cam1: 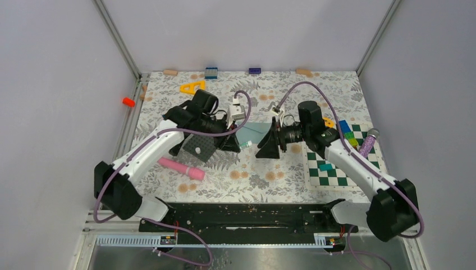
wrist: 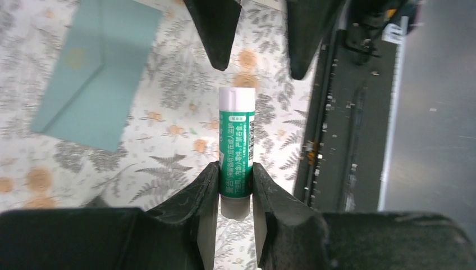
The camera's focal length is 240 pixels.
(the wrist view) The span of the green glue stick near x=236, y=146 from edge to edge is 18 mm.
